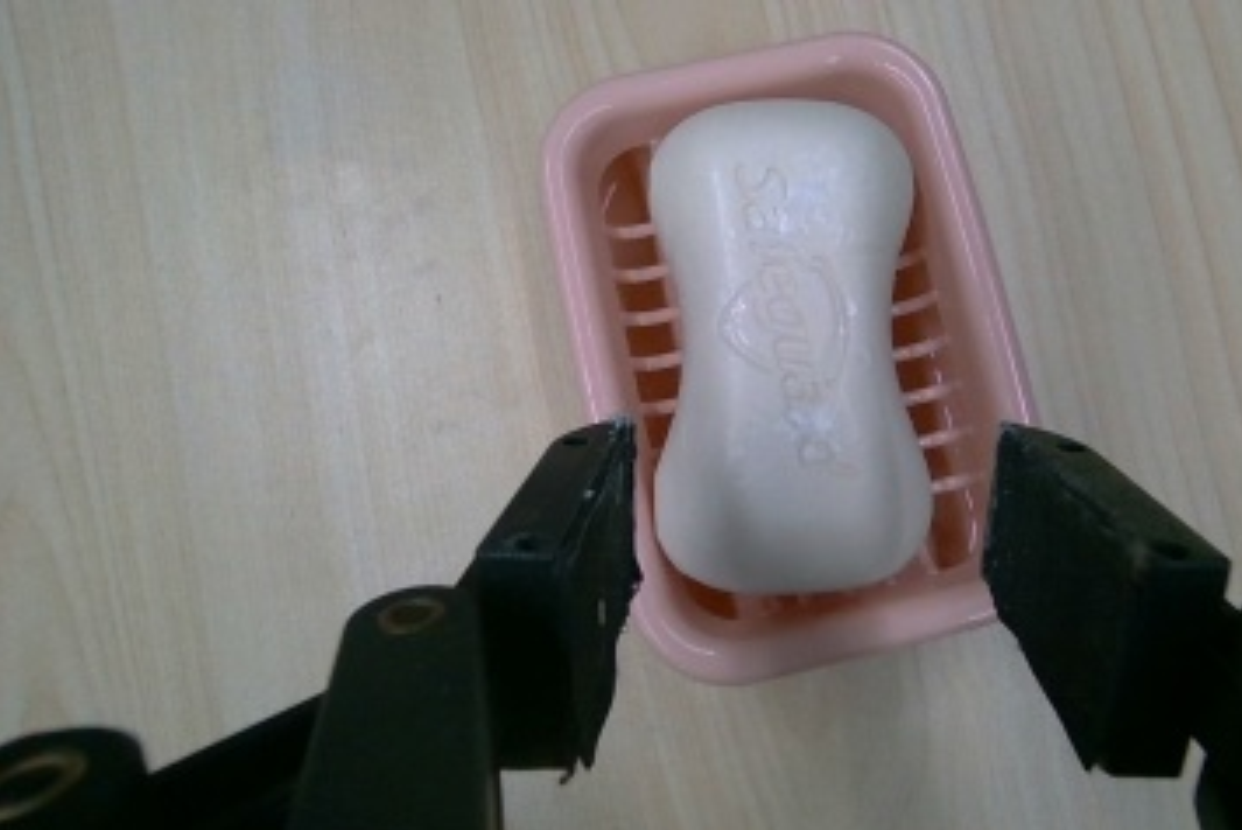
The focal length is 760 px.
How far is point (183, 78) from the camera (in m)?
0.18
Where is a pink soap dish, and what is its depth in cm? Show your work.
Position in the image: (729, 639)
Endpoints: (729, 59), (866, 653)
Apparent span = sqrt((866 - 729)^2 + (653 - 59)^2) = 610 px
Actual span: about 11.9 cm
Depth = focal length * actual span / apparent span = 760 * 11.9 / 610 = 14.8 cm
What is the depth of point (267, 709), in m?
0.17
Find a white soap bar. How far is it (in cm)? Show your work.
Position in the image: (792, 474)
Endpoints: (787, 102), (793, 589)
Apparent span = sqrt((793 - 787)^2 + (589 - 102)^2) = 487 px
Actual span: about 8.8 cm
Depth = focal length * actual span / apparent span = 760 * 8.8 / 487 = 13.7 cm
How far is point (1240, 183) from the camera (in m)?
0.19
